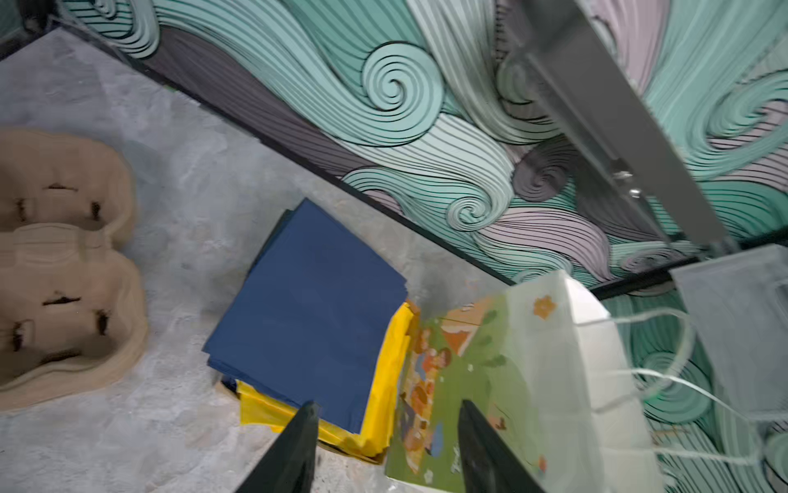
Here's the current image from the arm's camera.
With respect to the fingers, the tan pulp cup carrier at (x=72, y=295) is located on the left.
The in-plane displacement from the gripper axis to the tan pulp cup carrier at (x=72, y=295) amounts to 0.27 m left and 0.05 m down.
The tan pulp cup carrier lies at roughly 0.23 m from the camera.
